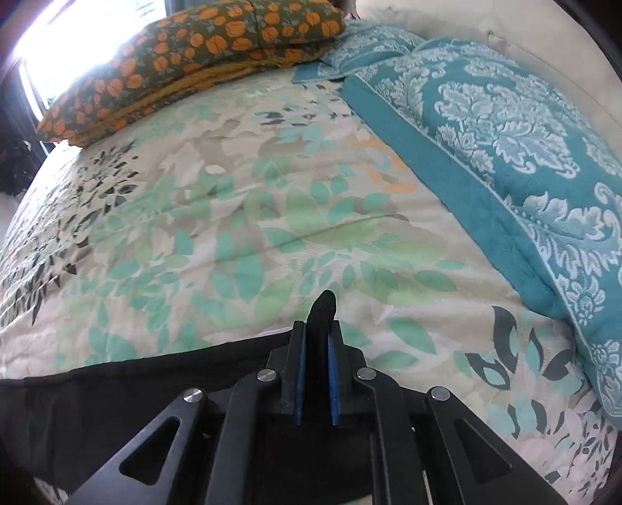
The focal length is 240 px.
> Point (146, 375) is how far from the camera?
0.134 m
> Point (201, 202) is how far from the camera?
0.235 m
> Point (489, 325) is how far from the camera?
0.144 m
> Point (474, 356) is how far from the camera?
0.135 m
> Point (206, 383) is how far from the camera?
0.135 m
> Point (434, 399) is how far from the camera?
0.062 m
